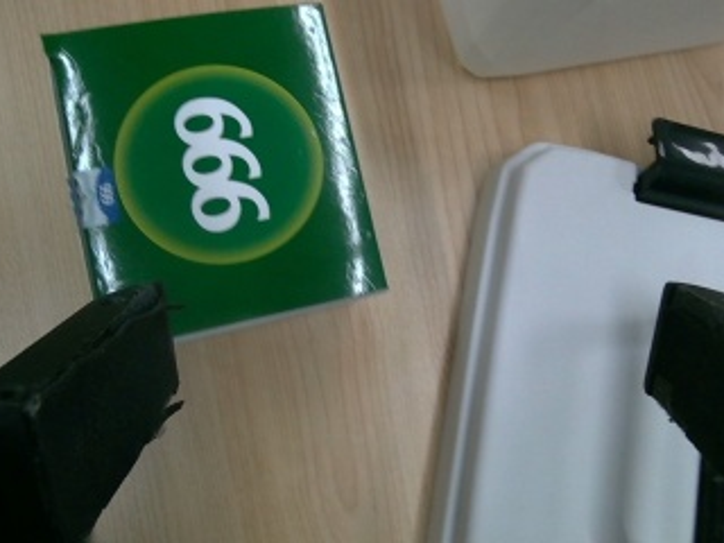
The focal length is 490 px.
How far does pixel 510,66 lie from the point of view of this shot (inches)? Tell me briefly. About 8.3 in from the camera.
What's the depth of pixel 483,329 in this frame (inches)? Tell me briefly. The depth is 7.7 in.
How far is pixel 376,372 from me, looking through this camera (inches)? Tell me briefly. Its depth is about 8.1 in.
